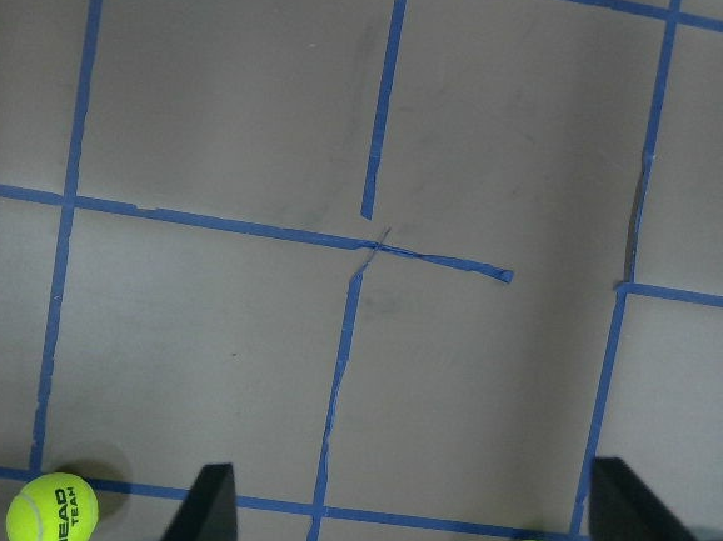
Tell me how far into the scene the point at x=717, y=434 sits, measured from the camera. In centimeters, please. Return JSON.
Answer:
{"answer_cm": 53.0}
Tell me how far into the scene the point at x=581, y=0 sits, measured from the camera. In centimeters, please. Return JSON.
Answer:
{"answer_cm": 48.6}
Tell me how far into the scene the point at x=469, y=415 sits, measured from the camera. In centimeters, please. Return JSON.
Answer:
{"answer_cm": 51.3}
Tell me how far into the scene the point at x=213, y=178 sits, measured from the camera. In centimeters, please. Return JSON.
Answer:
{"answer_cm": 48.0}
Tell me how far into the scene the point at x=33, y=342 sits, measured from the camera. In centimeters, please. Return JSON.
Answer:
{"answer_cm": 48.2}
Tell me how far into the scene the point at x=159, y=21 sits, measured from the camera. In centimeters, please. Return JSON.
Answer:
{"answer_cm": 46.6}
